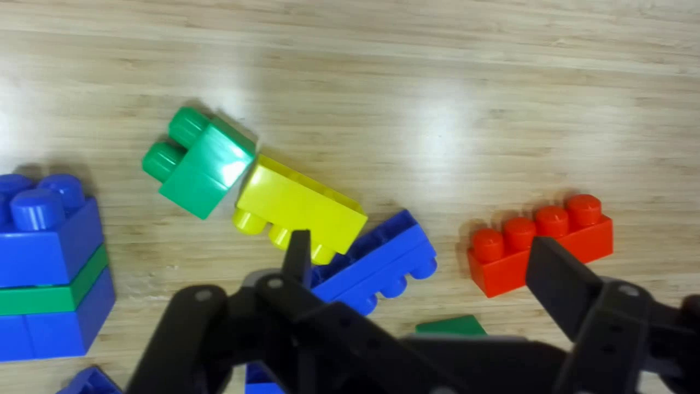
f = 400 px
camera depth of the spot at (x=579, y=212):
36.6 centimetres.
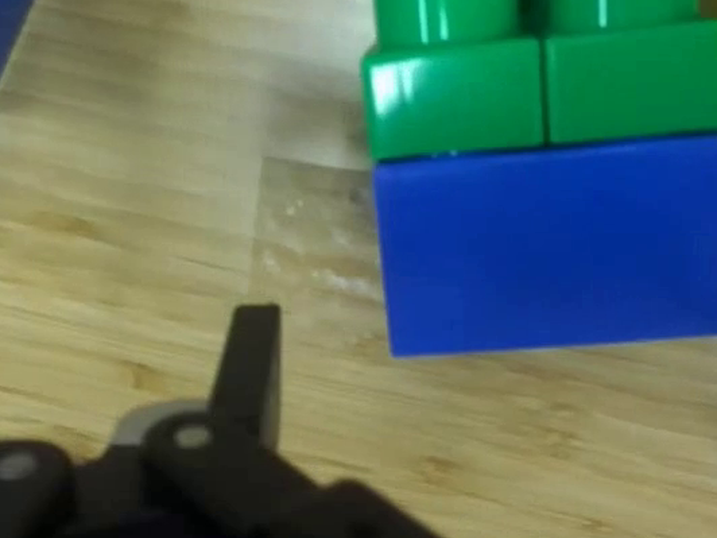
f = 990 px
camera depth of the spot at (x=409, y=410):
26.5 centimetres.
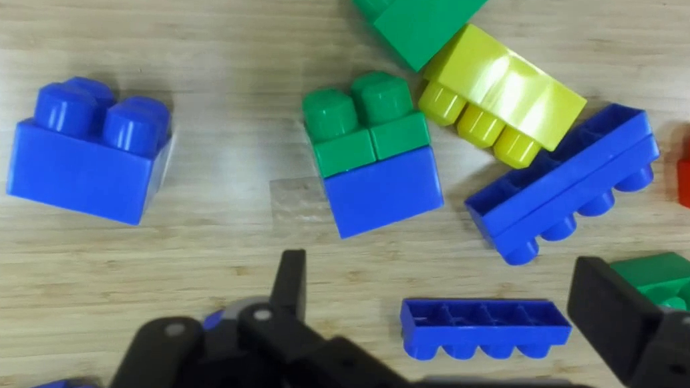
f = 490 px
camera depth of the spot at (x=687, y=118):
36.1 centimetres.
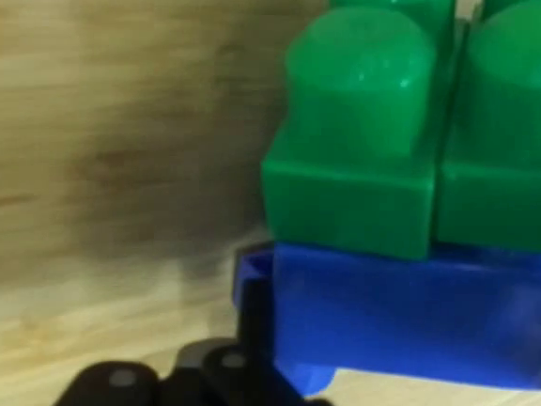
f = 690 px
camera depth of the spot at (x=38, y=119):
13.9 centimetres.
